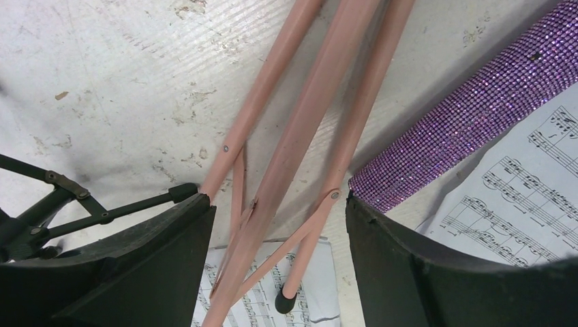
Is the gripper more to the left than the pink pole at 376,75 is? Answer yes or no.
yes

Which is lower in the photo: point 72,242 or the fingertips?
point 72,242

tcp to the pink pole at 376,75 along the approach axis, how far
about 8.5 centimetres

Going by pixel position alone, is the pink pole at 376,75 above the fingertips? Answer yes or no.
yes

